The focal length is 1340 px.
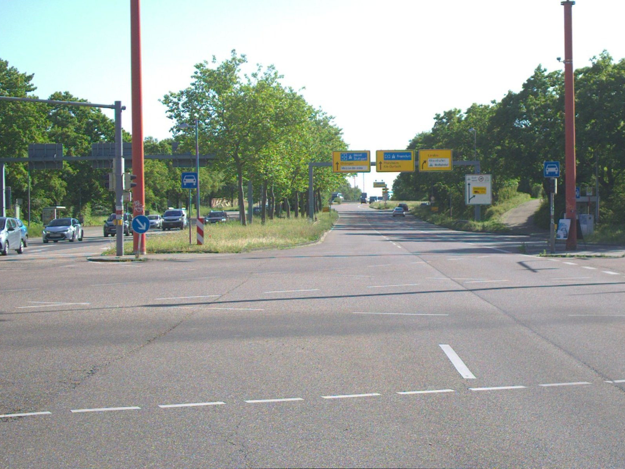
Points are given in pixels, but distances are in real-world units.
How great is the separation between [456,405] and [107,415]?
2.84 m

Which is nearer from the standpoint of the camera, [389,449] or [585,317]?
[389,449]

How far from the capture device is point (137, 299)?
2317cm

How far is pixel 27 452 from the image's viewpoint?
892 centimetres

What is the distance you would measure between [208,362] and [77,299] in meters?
10.1

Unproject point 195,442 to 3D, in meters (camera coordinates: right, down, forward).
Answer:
(-0.81, 1.42, 9.26)

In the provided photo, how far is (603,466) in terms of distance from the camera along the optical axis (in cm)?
831

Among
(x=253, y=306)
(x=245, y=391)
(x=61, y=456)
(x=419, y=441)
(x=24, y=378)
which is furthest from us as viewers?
(x=253, y=306)

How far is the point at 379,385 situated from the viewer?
39.6 feet

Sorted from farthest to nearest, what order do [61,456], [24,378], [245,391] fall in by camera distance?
[24,378] > [245,391] > [61,456]

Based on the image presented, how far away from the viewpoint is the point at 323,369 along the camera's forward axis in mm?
13236

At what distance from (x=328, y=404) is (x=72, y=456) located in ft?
9.09

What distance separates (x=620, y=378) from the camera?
12710mm

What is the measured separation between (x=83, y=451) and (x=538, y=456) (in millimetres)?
3003

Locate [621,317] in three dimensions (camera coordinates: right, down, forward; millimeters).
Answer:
(4515, 1208, 19511)

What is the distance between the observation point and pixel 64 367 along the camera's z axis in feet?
44.2

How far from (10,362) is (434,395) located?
4.76 meters

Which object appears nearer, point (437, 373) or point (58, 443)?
point (58, 443)

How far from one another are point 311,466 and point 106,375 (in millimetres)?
4794

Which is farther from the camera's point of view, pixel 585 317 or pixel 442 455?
pixel 585 317

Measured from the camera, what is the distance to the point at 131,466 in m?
8.32

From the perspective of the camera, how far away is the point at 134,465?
27.4 feet

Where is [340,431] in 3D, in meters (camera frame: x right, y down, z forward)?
(0.20, 1.42, 9.72)
